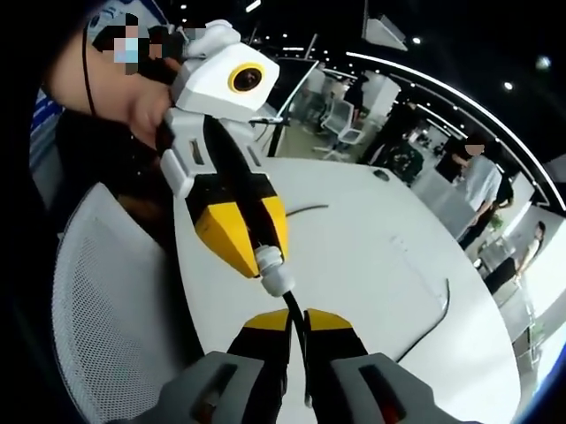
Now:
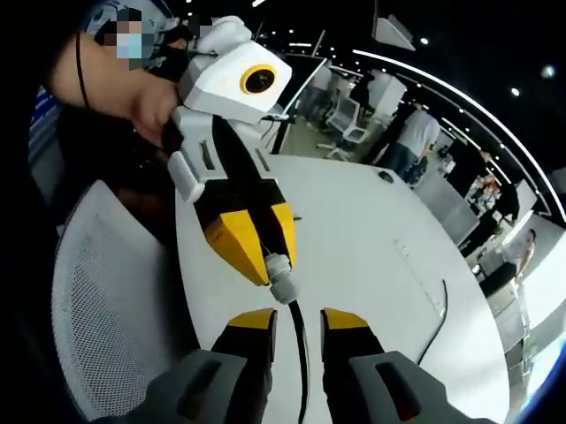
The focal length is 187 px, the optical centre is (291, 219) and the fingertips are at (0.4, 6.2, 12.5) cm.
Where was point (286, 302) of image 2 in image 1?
[279, 294]
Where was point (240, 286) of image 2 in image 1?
[240, 286]
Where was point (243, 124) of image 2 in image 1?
[234, 123]
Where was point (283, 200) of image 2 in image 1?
[274, 194]
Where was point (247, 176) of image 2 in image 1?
[236, 170]
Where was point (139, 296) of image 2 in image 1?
[139, 299]
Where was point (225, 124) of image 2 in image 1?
[216, 124]
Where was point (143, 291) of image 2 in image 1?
[144, 294]
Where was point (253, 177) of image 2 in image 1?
[243, 172]
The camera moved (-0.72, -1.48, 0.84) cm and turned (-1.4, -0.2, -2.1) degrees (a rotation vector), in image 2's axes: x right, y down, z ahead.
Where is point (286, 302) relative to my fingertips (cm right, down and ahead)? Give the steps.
Match in image 1: (279, 294)
Lens distortion: too large to triangulate
Depth: about 11.4 cm
Right of the camera: about -0.3 cm
Down from the camera: about 5.4 cm
Offset = (right, down, depth) - fingertips = (-0.3, 5.4, 11.4) - (0.4, 6.2, 12.5) = (-0.7, -0.8, -1.1) cm
Between the fingers? yes
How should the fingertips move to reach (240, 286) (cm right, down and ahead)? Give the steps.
Match in image 1: (240, 286)
Lens distortion: too large to triangulate
Depth: about 29.3 cm
Right of the camera: about -8.4 cm
Down from the camera: about 11.3 cm
Offset = (right, down, depth) - fingertips = (-8.4, 11.3, 29.3) - (0.4, 6.2, 12.5) = (-8.8, 5.1, 16.8) cm
Between the fingers? no
